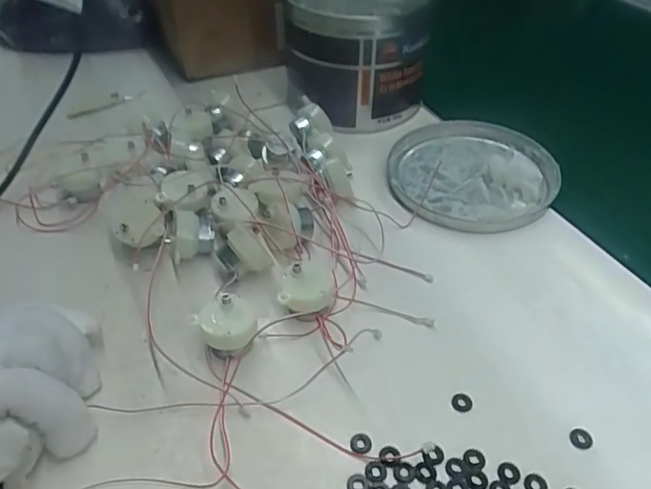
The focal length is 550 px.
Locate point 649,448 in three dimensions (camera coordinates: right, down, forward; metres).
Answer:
(0.163, 0.103, 0.275)

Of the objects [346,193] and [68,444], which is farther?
[346,193]

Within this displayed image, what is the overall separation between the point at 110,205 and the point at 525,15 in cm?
107.1

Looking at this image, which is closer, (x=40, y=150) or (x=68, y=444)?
(x=68, y=444)

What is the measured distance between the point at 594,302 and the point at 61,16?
0.55m

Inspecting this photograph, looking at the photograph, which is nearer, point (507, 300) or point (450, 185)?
point (507, 300)

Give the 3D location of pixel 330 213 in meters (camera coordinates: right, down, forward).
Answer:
(0.003, -0.022, 0.385)

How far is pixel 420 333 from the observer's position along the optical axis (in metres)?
0.33

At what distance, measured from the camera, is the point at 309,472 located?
26.5 cm

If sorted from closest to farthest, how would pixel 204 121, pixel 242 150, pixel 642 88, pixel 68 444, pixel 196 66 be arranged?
pixel 68 444
pixel 242 150
pixel 204 121
pixel 196 66
pixel 642 88

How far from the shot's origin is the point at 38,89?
2.061 ft

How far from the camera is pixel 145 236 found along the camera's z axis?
0.36 metres

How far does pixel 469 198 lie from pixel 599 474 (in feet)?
0.70

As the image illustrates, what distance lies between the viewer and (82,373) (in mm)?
290

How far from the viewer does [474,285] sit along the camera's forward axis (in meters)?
0.35

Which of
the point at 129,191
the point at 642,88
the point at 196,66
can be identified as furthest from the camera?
the point at 642,88

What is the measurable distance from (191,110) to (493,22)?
88.4 centimetres

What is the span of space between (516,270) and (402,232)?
0.08 metres

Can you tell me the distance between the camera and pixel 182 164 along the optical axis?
39.1 centimetres

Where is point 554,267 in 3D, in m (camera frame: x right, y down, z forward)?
(0.150, 0.015, 0.359)

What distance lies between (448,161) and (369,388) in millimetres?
228

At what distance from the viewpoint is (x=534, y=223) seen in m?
0.39

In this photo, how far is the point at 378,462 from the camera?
10.57 inches
